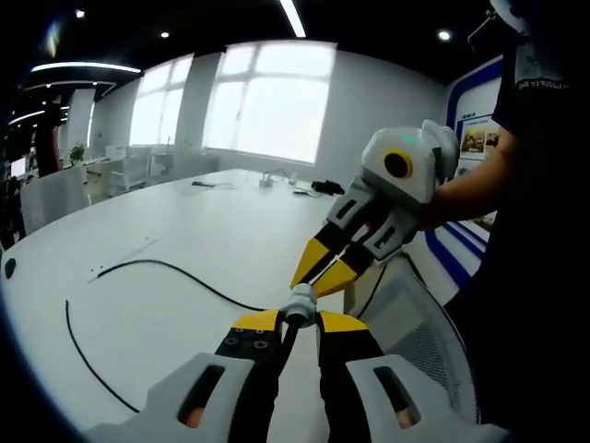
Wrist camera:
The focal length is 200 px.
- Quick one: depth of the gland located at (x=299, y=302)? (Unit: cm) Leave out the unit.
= 11.4
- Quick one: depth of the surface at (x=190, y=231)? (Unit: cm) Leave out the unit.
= 60.4
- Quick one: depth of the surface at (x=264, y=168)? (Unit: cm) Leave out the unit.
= 250.5
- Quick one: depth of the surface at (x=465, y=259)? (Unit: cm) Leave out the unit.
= 122.5
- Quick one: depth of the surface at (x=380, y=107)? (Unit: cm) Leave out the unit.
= 188.2
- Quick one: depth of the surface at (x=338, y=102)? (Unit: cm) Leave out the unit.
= 200.2
